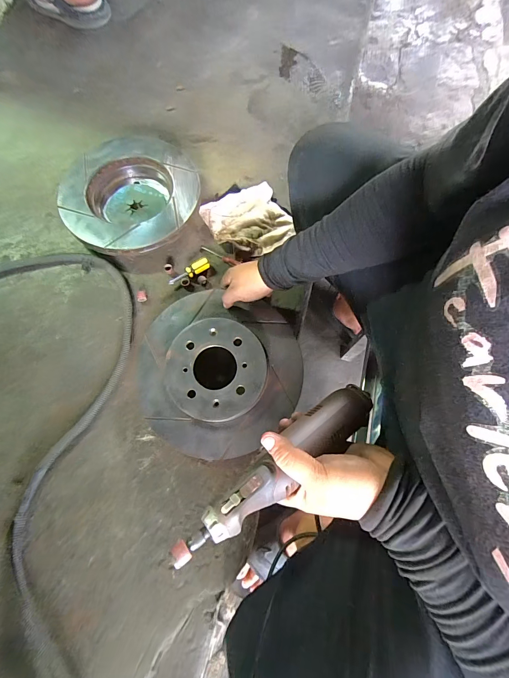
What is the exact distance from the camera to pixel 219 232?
60.3 centimetres

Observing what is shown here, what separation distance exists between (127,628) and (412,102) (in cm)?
151.4

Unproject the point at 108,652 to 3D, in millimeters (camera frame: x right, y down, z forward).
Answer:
(-184, 395, 398)

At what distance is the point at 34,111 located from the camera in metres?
0.715

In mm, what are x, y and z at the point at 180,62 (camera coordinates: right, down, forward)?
(-181, -676, 771)

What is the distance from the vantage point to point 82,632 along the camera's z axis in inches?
15.95

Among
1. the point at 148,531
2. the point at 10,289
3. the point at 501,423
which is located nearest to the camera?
the point at 501,423

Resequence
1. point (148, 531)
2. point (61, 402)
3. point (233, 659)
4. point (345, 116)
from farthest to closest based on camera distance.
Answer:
point (345, 116) → point (61, 402) → point (148, 531) → point (233, 659)

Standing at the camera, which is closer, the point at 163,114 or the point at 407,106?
the point at 163,114

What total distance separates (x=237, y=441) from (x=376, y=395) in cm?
23.6

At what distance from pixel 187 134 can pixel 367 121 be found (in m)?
0.691

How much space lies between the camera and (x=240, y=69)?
76.3 centimetres

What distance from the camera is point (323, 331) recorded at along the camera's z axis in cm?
80.8

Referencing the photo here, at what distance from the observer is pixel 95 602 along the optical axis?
1.360 ft

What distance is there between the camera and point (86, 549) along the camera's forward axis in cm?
43.2

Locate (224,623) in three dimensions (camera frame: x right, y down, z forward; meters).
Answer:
(-0.057, 0.537, 0.597)

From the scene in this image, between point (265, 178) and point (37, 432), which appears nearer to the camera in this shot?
point (37, 432)

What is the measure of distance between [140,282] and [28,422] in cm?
28.4

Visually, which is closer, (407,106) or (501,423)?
(501,423)

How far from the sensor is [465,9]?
4.000 feet

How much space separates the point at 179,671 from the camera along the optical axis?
1.327 feet

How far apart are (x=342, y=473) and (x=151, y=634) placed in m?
0.378

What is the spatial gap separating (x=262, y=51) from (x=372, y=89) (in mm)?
544
